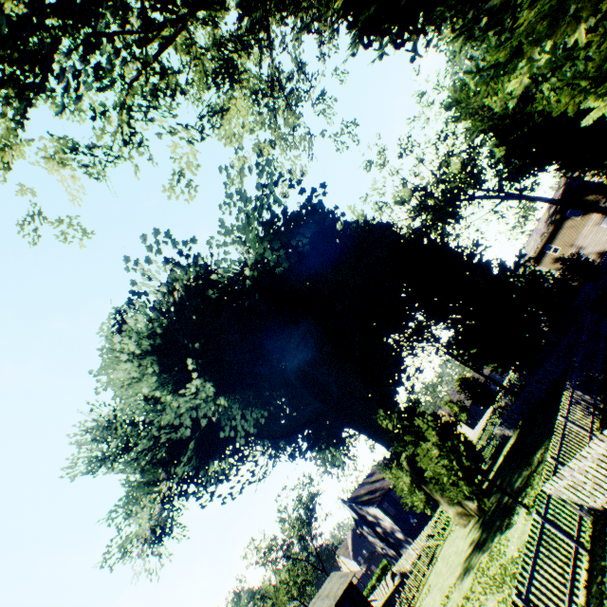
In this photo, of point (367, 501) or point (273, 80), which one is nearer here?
point (273, 80)

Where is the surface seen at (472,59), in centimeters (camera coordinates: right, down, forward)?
(2036, -2937, 3650)

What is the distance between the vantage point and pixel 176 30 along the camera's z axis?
19.8 feet

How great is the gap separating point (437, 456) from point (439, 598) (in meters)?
10.1

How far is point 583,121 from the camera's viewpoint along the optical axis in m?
10.0

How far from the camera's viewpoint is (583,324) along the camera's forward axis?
18562 millimetres

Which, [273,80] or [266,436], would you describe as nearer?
[273,80]

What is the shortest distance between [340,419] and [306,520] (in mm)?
43807

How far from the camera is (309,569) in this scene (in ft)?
176

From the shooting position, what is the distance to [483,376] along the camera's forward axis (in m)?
35.9

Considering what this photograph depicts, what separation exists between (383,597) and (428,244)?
48945 millimetres

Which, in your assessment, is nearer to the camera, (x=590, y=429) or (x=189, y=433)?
(x=590, y=429)

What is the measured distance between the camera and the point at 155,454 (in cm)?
2661

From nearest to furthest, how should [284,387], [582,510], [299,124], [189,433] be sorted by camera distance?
[582,510] → [299,124] → [189,433] → [284,387]

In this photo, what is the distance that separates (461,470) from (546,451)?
268 inches

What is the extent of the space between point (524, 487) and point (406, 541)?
38.2 metres

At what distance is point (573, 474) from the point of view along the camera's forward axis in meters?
8.76

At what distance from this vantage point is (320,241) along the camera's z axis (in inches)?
749

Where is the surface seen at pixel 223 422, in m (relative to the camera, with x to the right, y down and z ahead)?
(-4.97, 7.38, 18.83)

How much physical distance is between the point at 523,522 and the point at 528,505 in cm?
89

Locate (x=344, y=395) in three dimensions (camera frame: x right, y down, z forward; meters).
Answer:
(4.01, 8.98, 29.48)

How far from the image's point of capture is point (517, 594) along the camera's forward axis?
286 inches

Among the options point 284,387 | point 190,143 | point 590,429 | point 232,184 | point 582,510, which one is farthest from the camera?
point 284,387
